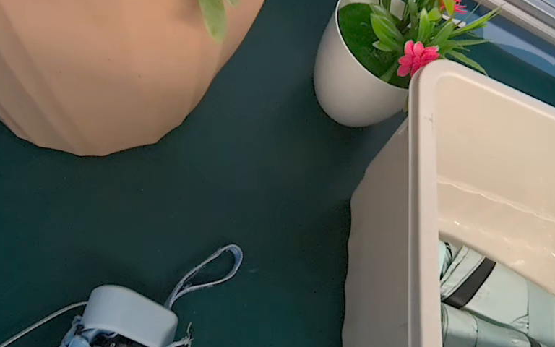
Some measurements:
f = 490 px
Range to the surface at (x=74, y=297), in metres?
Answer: 0.313 m
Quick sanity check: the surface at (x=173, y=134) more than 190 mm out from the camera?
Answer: yes
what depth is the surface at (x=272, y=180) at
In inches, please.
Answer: 15.0 in
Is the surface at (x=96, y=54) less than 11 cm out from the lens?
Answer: no
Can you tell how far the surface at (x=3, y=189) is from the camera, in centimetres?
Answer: 32.3 cm
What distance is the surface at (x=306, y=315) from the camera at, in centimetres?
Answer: 34.8 cm
